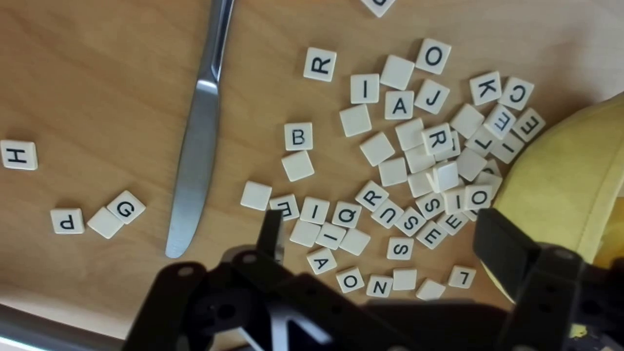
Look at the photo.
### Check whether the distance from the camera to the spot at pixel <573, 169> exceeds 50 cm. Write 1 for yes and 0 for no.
0

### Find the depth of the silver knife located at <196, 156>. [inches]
9.7 in or so.

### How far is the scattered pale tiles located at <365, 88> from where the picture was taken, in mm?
Estimated at 237 mm.

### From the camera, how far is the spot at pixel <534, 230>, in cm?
Roughly 24.5 cm.

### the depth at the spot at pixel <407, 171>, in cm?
26.1 cm from the camera.

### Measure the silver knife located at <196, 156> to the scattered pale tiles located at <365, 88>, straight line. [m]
Around 0.123 m, point to point.

